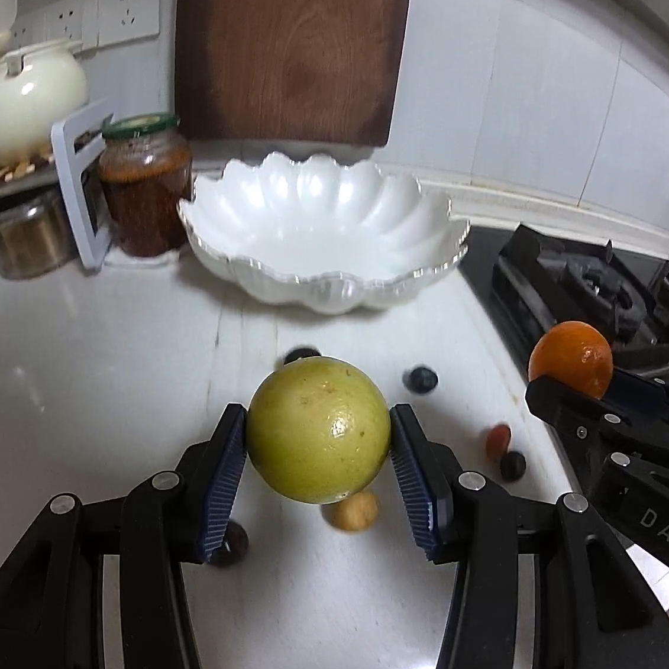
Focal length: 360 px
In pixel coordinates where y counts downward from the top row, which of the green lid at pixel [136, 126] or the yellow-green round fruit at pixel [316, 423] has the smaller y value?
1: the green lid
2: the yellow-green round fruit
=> 1
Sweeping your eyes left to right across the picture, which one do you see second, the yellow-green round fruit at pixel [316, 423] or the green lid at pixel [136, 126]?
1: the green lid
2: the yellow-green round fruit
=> 2
